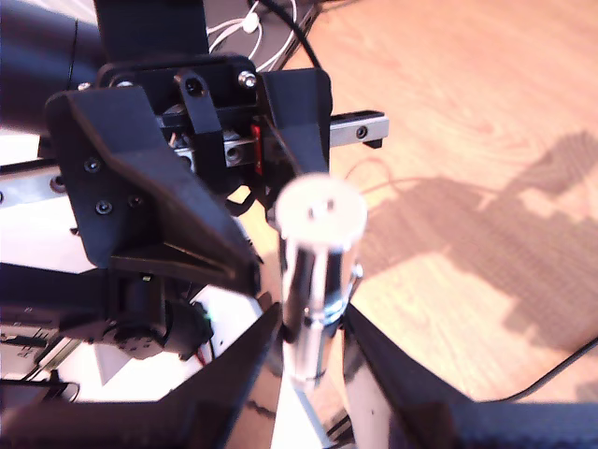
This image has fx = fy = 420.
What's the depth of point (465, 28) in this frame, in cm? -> Approx. 48.2 cm
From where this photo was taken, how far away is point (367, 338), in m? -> Approx. 0.104 m
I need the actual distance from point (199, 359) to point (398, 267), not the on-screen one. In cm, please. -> Approx. 27.2 cm
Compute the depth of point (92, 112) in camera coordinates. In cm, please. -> Approx. 13.2 cm
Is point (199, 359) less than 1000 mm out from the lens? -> Yep
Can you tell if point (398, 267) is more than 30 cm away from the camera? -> Yep
